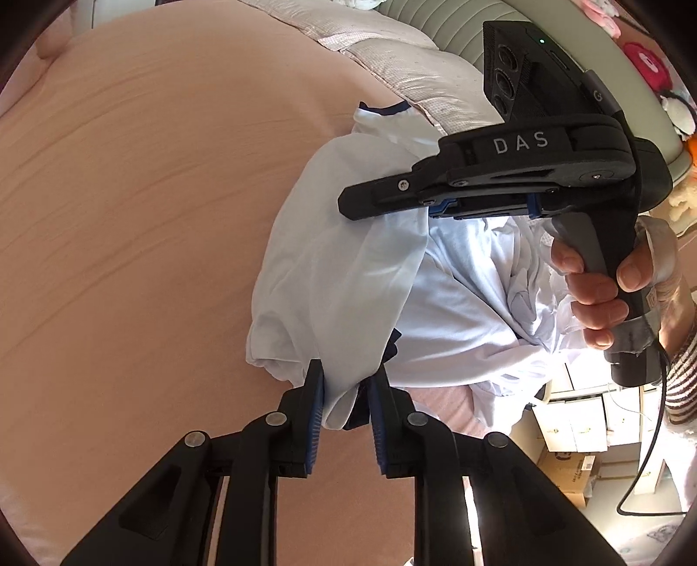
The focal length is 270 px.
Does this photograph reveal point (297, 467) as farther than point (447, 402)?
No

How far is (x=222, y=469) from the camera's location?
0.201ft

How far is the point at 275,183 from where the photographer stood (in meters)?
0.239

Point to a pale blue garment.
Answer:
(349, 261)

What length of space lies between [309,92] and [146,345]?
375 mm

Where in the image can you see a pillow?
(414,61)

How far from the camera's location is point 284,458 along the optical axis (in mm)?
64

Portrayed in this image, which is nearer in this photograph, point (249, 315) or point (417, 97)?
point (249, 315)

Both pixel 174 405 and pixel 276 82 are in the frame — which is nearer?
pixel 174 405

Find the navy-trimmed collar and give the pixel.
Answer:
(384, 111)

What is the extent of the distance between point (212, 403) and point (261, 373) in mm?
44

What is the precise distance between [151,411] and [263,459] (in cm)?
15.3

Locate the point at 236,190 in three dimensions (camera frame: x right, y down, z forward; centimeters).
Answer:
(-9.7, -9.6, 22.1)

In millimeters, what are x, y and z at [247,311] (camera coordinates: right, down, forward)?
(-73, 12, 196)

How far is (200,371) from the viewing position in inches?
6.70

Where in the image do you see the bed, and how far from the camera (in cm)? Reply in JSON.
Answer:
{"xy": [131, 209], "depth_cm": 17.7}

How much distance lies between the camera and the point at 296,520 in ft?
0.514

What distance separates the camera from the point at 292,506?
6.33 inches

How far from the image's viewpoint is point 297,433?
73 mm

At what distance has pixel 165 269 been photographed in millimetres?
179

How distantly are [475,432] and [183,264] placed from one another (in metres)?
0.341
